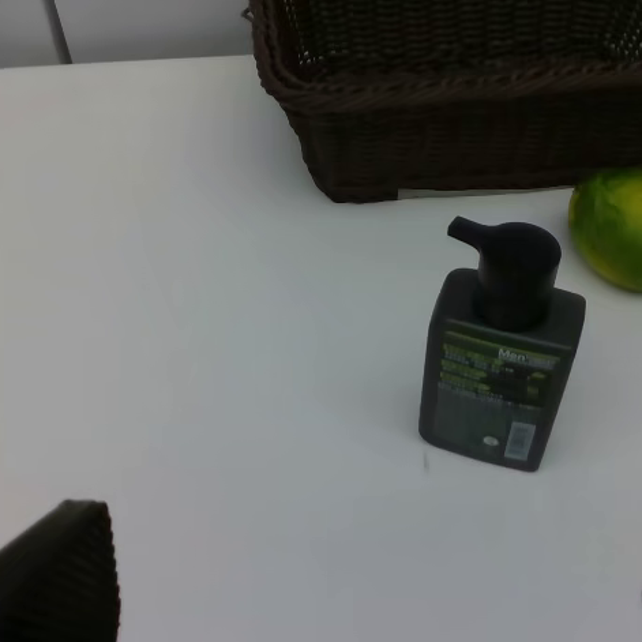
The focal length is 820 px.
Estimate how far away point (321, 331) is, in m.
0.470
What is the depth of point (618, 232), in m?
0.467
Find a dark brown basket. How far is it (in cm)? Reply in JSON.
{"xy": [427, 89], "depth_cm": 45.7}
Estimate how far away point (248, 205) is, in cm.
53.7
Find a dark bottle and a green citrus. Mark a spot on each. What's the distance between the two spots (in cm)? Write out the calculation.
Dark bottle: at (506, 329), depth ≈ 34.6 cm
Green citrus: at (639, 229), depth ≈ 46.0 cm
Gap in the image plane ≈ 10.8 cm
Depth gap = 46.0 − 34.6 = 11.4 cm
Distance = √(gap in the image plane² + depth gap²) = √(10.8² + 11.4²) = 15.7 cm
